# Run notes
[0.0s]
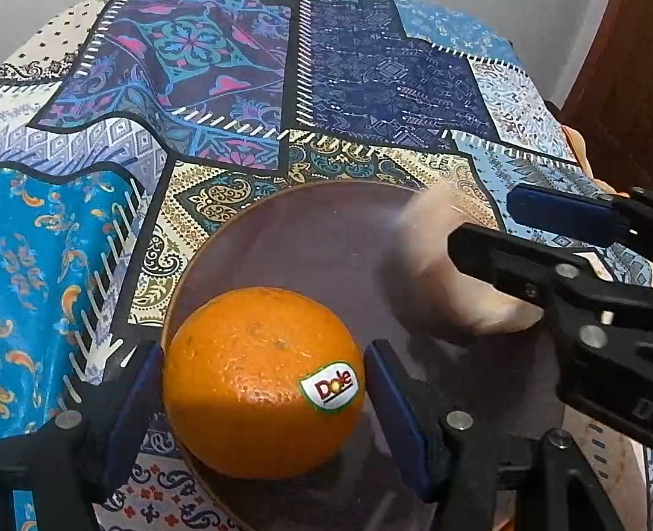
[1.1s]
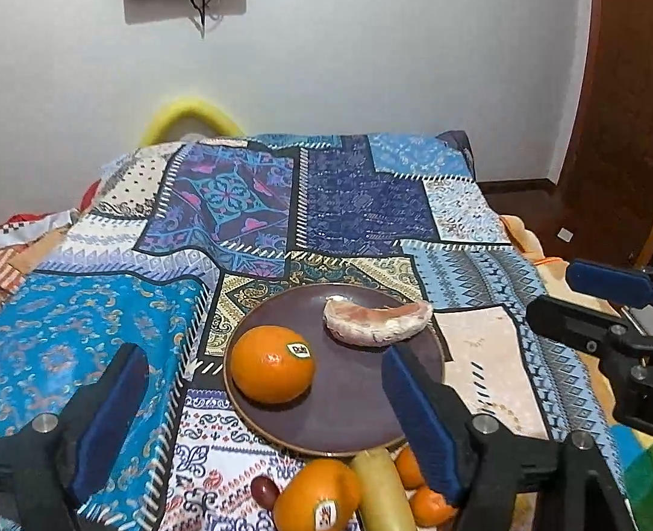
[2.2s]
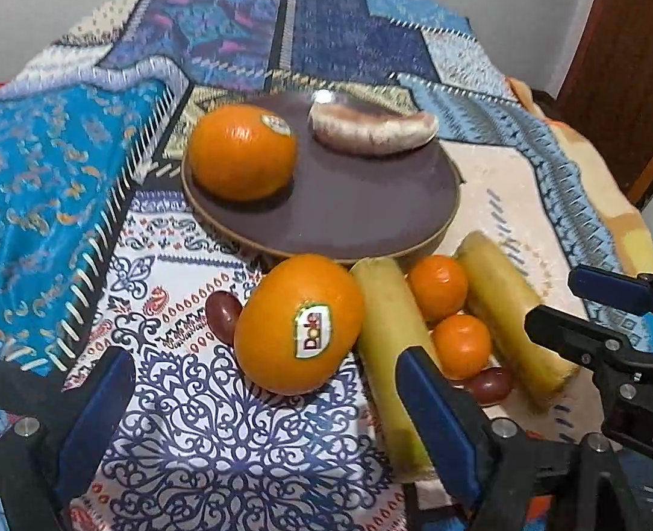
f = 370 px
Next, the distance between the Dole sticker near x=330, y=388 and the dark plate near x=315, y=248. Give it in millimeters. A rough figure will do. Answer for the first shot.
roughly 100 mm
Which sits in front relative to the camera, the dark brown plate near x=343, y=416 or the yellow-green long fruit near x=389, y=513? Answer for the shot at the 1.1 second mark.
Pretty sure it's the yellow-green long fruit.
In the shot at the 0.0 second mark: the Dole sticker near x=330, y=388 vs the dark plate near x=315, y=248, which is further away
The dark plate is farther.
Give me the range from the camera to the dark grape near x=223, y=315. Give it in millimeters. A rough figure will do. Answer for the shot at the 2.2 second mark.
About 177 mm from the camera.
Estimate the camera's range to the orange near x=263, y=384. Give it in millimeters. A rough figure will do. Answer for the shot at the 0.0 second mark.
I'd estimate 93 mm.
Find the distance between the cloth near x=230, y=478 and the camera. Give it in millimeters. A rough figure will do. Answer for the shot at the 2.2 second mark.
Somewhere near 137 mm.
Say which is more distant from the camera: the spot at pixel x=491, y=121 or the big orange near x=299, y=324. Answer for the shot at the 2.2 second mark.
The spot at pixel x=491, y=121 is more distant.
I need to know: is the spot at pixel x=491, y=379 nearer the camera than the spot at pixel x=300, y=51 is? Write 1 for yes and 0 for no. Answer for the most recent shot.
1
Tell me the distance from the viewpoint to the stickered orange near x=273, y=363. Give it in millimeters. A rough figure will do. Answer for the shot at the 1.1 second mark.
265 mm.
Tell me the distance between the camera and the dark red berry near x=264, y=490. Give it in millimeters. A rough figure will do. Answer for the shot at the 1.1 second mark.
It's roughly 225 mm from the lens.
